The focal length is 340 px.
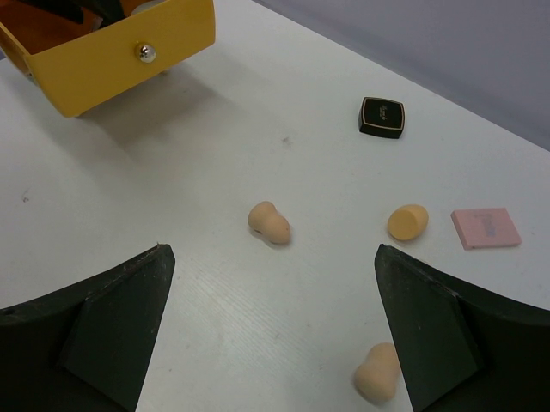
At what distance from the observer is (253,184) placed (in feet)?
1.501

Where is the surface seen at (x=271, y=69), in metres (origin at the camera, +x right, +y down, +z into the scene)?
(0.000, -0.234, 0.585)

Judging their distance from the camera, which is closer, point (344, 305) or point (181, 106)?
point (344, 305)

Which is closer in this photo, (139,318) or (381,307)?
(139,318)

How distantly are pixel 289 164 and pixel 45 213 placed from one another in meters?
0.321

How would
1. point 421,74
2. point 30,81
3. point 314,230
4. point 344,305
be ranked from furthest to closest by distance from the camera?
point 421,74 → point 30,81 → point 314,230 → point 344,305

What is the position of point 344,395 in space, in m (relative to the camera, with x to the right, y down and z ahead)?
(0.071, 0.189, 0.332)

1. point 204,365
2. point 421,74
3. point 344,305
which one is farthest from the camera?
point 421,74

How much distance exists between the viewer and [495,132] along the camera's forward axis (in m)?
0.530

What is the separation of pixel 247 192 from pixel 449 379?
0.379 meters

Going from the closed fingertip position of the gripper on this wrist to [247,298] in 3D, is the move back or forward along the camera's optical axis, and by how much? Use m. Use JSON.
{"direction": "forward", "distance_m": 0.229}

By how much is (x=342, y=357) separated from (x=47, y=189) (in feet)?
1.375

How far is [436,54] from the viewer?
569mm

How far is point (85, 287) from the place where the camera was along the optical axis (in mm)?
94

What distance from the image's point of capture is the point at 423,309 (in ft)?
0.325

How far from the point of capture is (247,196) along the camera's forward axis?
1.467 ft

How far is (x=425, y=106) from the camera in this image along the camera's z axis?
554 mm

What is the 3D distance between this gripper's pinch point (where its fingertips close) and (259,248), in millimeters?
263

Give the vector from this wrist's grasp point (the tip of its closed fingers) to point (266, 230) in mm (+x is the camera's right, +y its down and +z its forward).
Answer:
(-6, 9, 246)

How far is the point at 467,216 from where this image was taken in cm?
43.6

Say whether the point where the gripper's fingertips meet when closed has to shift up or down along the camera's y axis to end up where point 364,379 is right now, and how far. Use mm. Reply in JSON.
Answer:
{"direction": "down", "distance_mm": 146}

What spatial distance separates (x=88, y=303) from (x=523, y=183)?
0.570 metres

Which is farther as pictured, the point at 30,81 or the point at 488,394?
the point at 30,81

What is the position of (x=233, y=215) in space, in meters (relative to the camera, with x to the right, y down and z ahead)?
(-0.049, 0.014, 0.431)

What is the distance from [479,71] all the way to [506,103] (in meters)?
0.068

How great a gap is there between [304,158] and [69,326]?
1.411ft

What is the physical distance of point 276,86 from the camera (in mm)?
564
